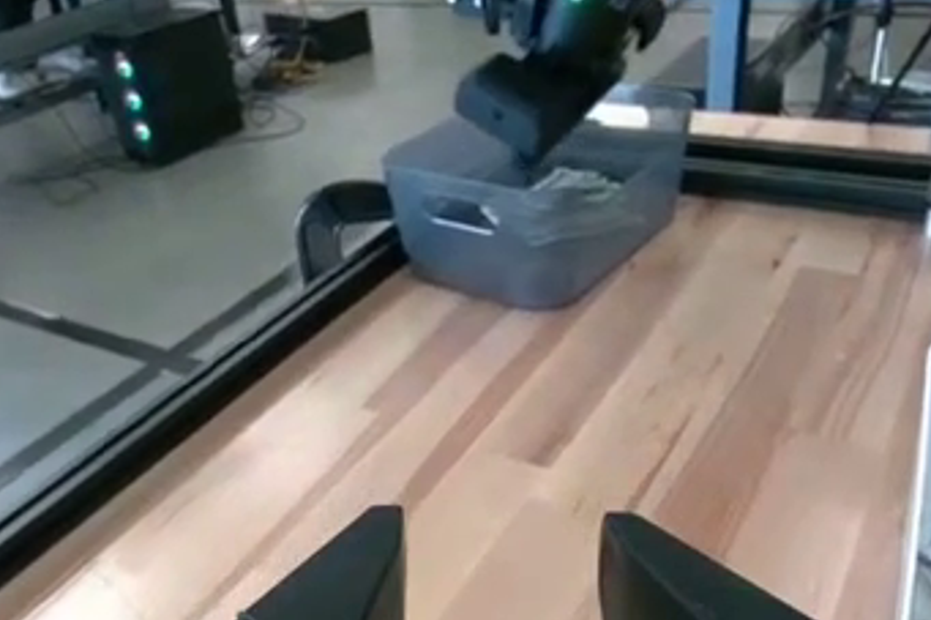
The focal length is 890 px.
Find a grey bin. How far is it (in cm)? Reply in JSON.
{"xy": [520, 244], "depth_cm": 51.7}
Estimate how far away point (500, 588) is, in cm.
36.3
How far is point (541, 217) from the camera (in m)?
0.50
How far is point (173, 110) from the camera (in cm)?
351.4
